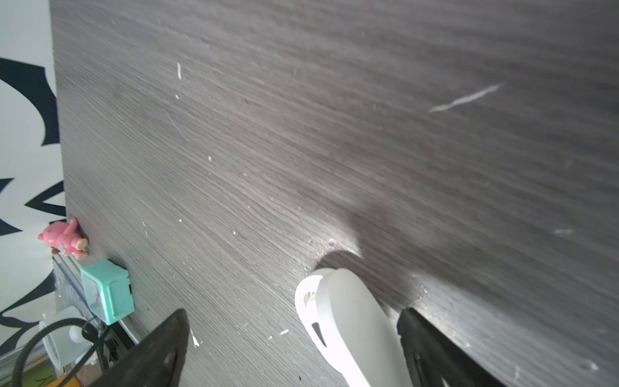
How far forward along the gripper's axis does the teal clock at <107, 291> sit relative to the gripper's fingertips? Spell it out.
one hundred twenty-seven millimetres
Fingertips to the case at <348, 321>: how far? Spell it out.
twenty-four millimetres
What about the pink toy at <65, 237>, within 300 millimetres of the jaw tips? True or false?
false
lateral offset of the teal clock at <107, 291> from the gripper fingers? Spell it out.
two hundred twenty-six millimetres left
